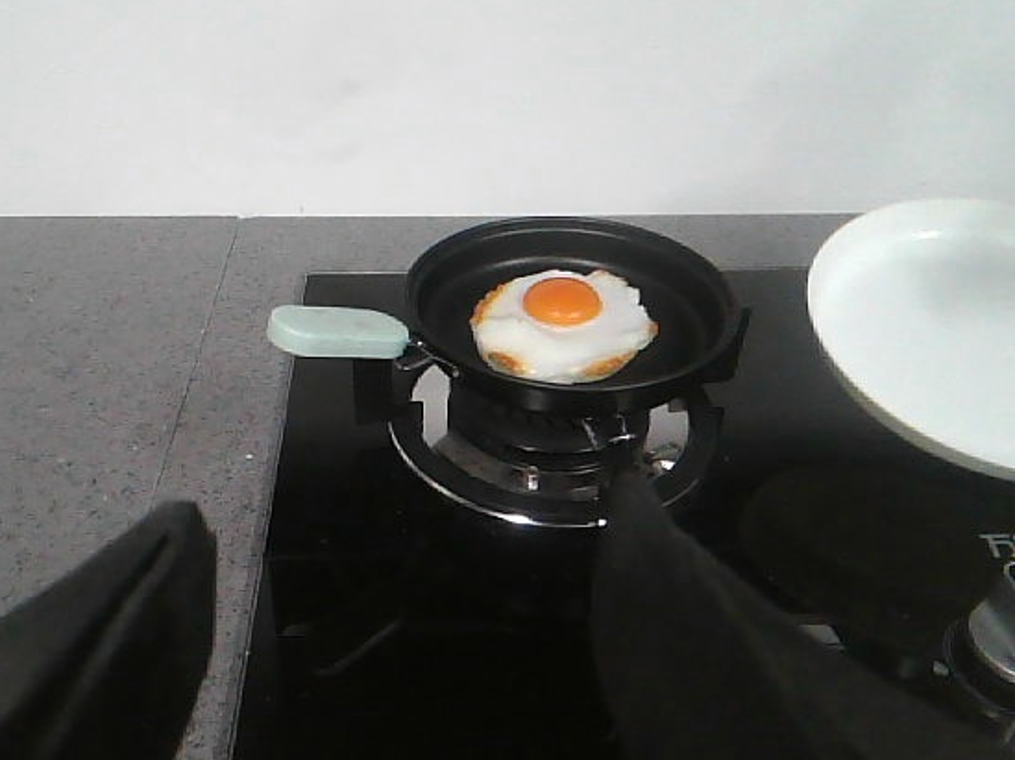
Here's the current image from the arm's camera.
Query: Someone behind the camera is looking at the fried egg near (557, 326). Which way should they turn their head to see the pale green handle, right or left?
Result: left
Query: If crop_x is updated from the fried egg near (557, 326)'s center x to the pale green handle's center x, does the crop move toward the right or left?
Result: left
